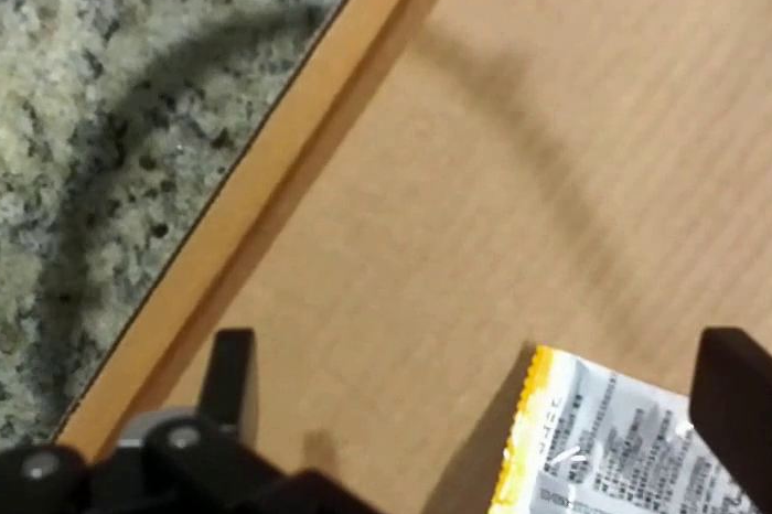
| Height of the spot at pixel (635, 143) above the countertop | 0 inches |
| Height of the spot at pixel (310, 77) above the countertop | 1 inch |
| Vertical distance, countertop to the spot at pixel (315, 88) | 1 inch |
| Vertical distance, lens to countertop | 9 inches |
